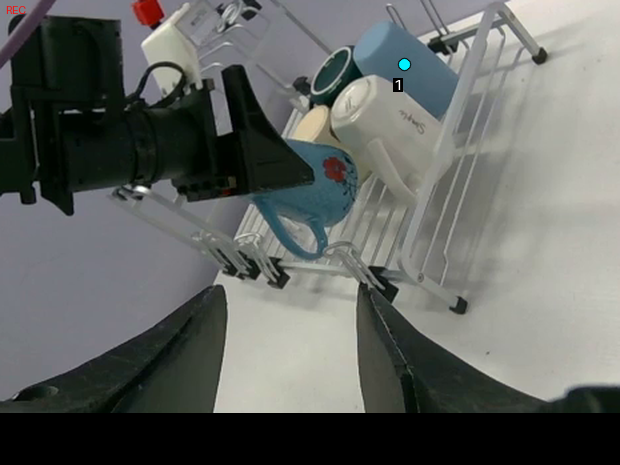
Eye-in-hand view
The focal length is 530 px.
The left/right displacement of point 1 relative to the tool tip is 0.10 m right.
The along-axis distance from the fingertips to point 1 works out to 0.40 m.
